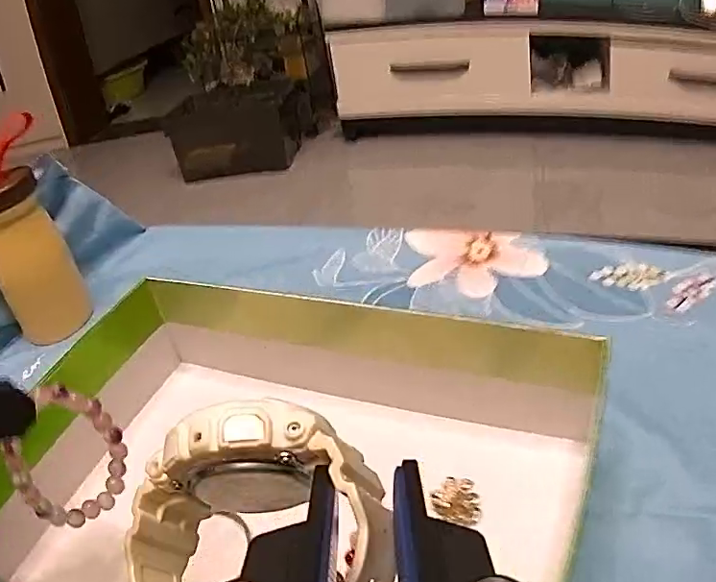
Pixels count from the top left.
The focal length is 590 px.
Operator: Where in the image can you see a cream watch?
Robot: (x=245, y=474)
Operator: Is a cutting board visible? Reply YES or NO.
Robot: NO
